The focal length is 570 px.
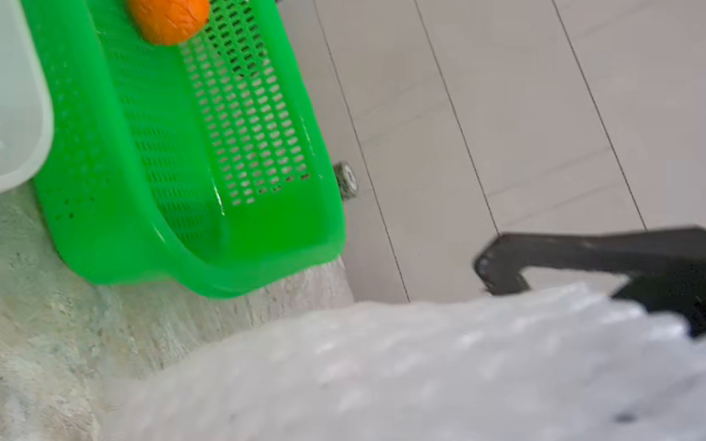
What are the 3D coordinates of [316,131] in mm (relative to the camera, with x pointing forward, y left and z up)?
(468, 33, 65)

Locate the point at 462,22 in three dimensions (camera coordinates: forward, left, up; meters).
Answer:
(0.761, -0.121, 0.222)

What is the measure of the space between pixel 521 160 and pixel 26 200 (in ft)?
1.92

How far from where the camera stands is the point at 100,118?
9.05 inches

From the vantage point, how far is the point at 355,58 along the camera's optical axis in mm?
806

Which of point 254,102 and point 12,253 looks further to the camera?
point 254,102

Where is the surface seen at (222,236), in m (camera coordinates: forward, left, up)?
(0.458, 0.109, -0.013)

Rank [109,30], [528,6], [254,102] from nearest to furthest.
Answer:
1. [109,30]
2. [254,102]
3. [528,6]

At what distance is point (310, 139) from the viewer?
1.512 ft

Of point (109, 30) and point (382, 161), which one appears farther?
point (382, 161)

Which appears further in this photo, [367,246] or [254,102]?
[367,246]

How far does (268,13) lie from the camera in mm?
469

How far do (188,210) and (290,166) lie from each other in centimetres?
9.0

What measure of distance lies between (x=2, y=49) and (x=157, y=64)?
0.22m

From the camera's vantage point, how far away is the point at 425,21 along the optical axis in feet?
2.55

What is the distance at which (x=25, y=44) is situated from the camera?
0.23 m

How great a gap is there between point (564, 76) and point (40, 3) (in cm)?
60.4

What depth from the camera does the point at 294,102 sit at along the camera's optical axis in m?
0.46

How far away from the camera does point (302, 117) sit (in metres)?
0.46

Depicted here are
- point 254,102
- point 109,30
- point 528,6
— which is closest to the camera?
point 109,30

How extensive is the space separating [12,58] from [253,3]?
264 millimetres

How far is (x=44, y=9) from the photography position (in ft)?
0.81

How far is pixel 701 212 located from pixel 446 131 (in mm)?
263
